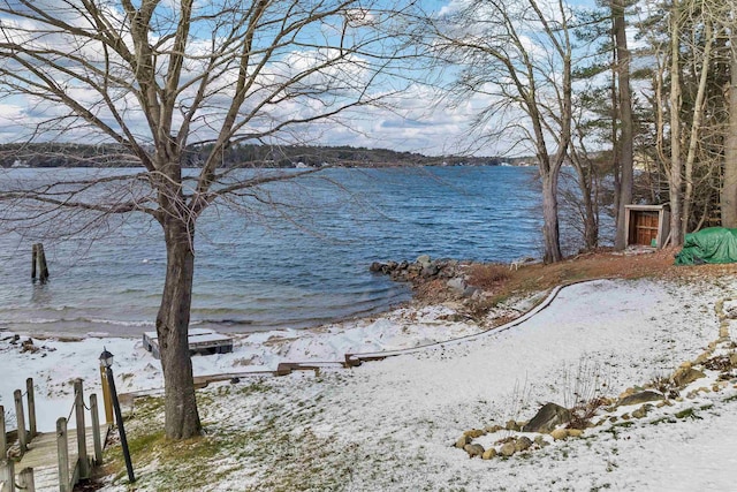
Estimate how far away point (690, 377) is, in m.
5.922
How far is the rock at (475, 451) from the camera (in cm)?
484.8
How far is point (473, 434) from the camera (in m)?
5.293
